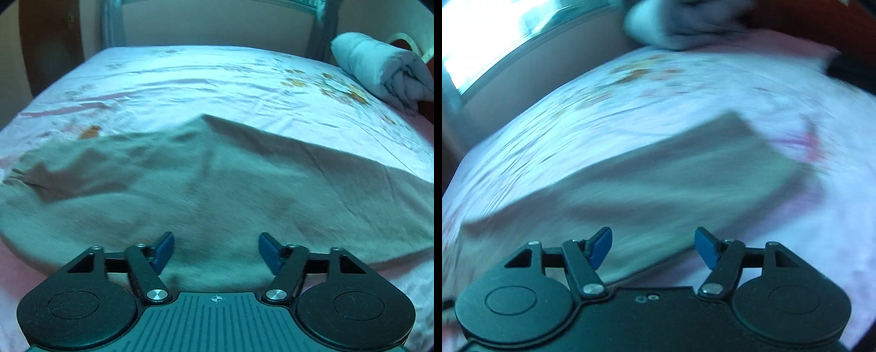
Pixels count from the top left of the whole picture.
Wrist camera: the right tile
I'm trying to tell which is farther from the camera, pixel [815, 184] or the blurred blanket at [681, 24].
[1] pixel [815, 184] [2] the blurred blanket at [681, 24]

2

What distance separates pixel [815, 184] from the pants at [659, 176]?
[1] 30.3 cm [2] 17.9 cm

2

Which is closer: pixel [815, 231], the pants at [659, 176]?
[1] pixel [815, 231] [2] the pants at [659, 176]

1

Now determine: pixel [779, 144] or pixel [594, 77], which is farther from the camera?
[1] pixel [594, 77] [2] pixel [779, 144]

1

